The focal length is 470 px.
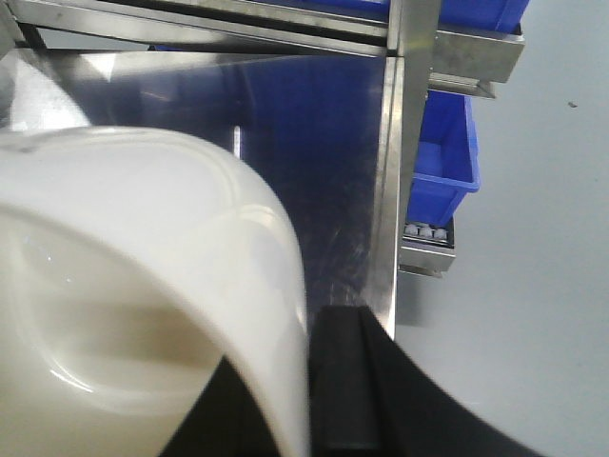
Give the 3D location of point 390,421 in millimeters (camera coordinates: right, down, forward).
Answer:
(13, 31, 70)

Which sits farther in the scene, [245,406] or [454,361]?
[454,361]

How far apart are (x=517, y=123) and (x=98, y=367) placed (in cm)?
153.9

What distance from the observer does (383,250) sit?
417 mm

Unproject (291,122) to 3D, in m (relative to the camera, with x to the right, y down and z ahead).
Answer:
(-0.013, -0.105, 0.540)

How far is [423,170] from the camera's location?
1.23m

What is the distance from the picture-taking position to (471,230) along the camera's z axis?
1.24 m

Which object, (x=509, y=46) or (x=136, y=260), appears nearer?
(x=136, y=260)

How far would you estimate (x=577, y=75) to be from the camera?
158.9cm

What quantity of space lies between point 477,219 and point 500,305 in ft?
0.83

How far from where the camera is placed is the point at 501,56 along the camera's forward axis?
634mm

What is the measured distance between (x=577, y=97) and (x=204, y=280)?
173.7 cm

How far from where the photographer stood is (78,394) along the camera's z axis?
6.55 inches

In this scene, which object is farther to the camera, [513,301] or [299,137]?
[513,301]

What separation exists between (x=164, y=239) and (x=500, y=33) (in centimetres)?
66.1

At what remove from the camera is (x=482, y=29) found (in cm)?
63.6

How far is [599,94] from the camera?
151.7cm
